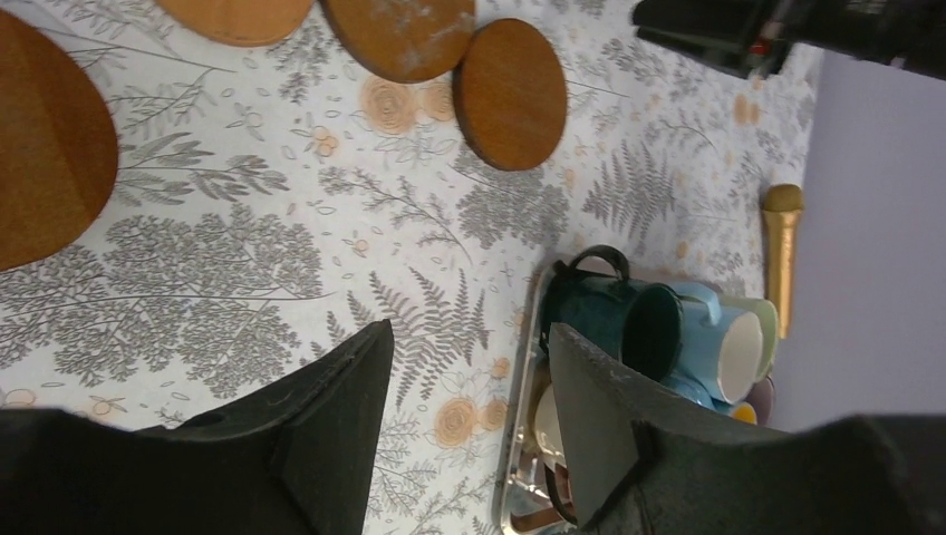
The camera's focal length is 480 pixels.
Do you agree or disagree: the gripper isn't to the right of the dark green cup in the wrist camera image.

agree

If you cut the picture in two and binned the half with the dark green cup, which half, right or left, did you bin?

right

